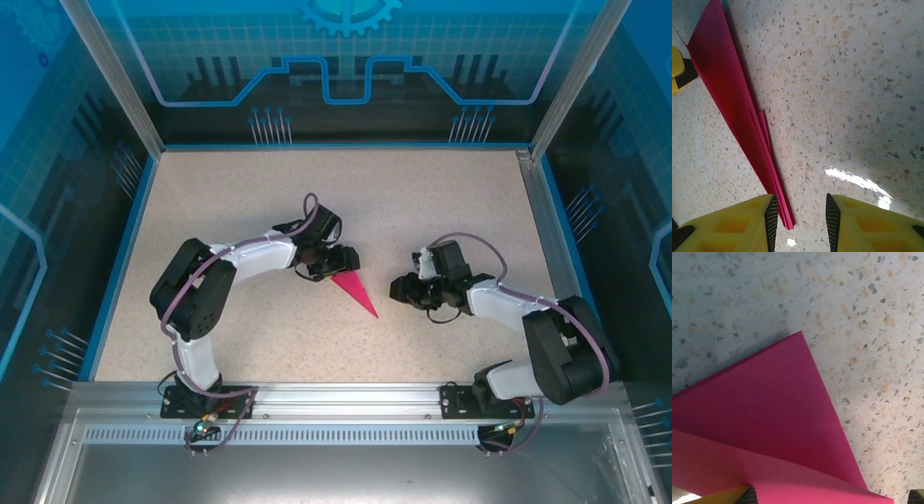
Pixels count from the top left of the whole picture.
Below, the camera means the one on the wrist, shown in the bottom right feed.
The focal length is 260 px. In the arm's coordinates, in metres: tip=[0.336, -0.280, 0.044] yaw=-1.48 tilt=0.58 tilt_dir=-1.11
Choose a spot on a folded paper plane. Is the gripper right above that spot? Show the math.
Folded paper plane: pixel (768, 424)
Spot straight below the gripper: (806, 473)
Gap right in the image ≈ -0.013 m
Gap up in the image ≈ 0.022 m
Image right, in the arm's axes = (cos(yaw), sin(yaw)) = (cos(-1.48), sin(-1.48)) = (0.091, -0.996)
Image up, in the arm's axes = (-sin(yaw), cos(yaw)) = (0.996, 0.091)
Move = gap right * image right + gap up * image up = -0.013 * (0.091, -0.996) + 0.022 * (0.996, 0.091) = (0.021, 0.015) m
Goal = tip + move = (0.336, -0.280) + (0.021, 0.015) = (0.357, -0.265) m
Length of the move = sqrt(0.021^2 + 0.015^2) = 0.026 m
Lined up (within 0.02 m)? 0.026 >= 0.02, so no
